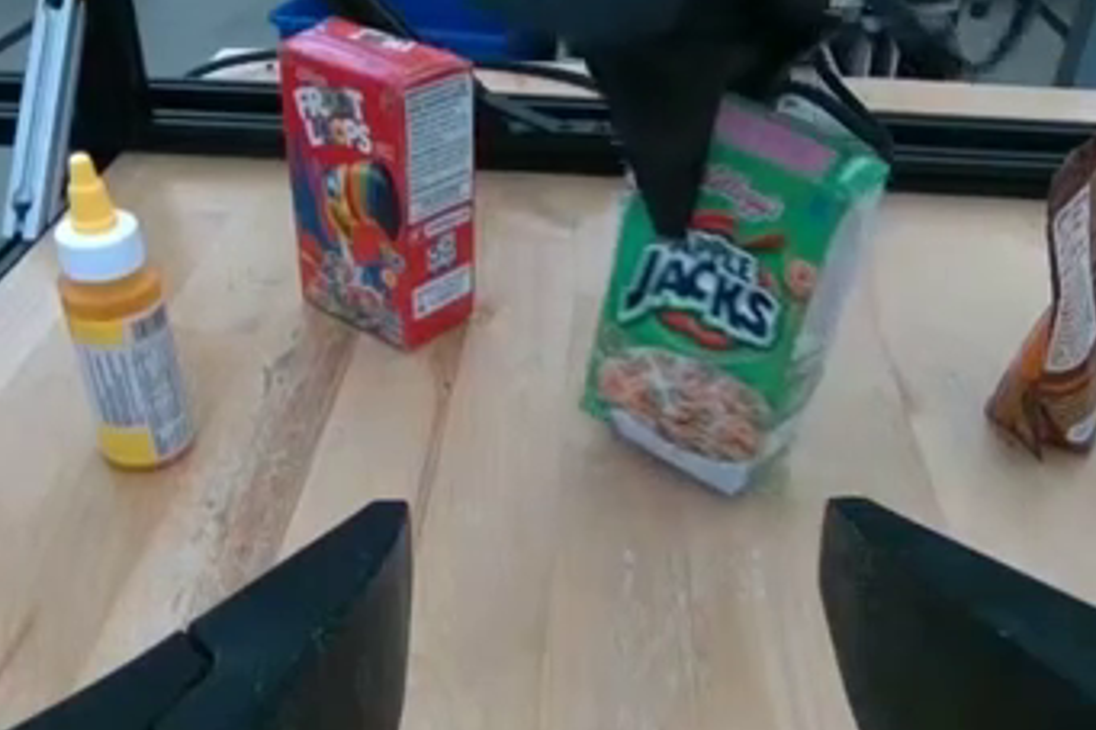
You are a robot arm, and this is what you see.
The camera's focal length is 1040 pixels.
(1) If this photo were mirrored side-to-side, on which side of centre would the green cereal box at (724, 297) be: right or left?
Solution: left
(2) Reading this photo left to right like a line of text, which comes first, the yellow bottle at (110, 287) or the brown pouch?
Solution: the yellow bottle
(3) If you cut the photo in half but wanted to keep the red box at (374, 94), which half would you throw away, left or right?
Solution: right
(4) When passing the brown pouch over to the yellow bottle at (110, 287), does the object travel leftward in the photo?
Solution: yes
